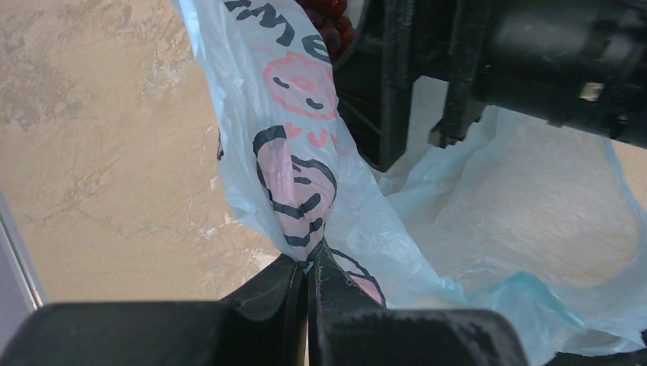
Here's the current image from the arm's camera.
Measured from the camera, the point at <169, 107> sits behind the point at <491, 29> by 191 mm.
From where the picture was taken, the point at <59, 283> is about 336 mm away.
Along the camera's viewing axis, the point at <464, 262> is 283 mm out.
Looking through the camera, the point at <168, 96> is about 318 mm away.
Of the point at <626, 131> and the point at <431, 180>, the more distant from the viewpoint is the point at <431, 180>.
